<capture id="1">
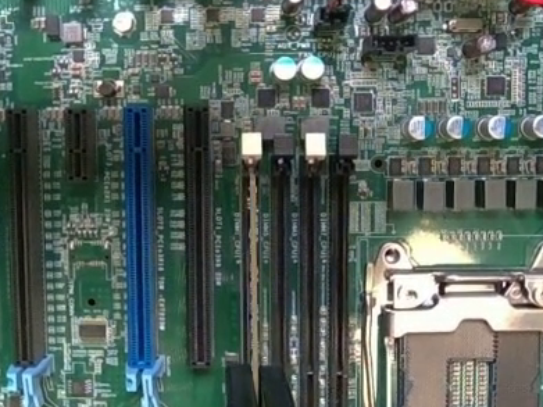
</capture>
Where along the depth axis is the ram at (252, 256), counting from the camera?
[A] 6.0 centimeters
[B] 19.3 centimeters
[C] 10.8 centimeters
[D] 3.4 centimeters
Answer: B
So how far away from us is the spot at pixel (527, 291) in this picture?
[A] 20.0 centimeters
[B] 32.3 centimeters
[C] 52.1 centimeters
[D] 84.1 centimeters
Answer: A
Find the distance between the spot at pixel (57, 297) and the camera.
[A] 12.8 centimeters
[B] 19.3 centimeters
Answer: B
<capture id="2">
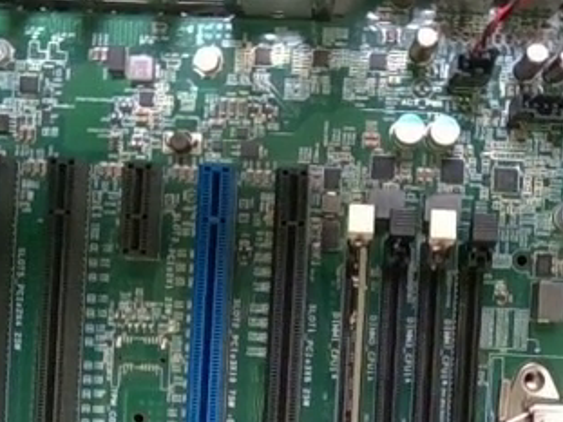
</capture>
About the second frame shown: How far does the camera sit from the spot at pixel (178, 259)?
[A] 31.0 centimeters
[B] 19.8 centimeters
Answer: B
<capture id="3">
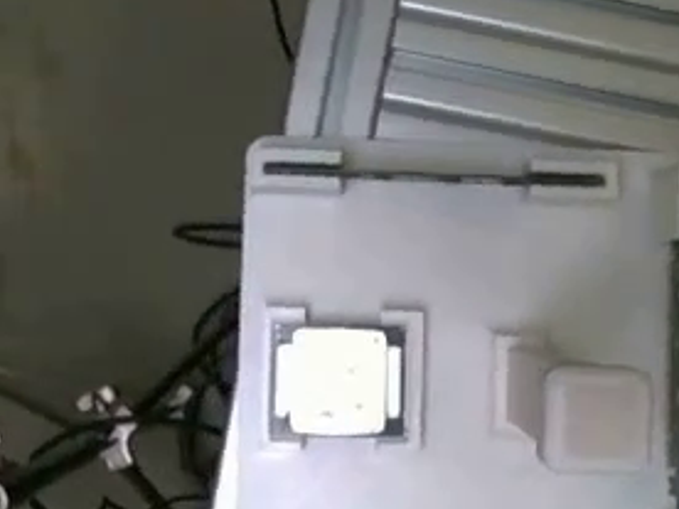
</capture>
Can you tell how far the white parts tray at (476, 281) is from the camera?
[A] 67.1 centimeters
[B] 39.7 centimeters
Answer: B
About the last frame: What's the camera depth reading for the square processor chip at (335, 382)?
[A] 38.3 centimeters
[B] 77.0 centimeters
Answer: A
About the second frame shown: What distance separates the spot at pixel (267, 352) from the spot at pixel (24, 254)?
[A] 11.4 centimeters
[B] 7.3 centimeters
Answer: B
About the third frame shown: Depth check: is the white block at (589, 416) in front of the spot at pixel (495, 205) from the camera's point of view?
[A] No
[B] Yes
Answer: B
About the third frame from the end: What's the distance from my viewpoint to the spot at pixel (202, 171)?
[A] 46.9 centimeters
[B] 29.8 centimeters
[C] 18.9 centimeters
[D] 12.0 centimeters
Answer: C
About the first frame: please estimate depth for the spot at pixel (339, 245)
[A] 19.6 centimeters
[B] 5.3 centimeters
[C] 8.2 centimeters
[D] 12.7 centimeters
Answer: A
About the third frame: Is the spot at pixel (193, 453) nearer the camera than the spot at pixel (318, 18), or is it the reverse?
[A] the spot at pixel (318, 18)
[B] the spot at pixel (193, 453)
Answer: A
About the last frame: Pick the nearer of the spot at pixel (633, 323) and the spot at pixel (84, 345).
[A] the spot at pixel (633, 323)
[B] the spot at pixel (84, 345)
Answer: A
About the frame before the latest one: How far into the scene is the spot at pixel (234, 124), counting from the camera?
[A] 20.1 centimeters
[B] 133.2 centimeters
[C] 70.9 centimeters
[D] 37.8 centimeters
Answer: A
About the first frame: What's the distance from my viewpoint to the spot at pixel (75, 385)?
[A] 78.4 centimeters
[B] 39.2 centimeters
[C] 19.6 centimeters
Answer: C
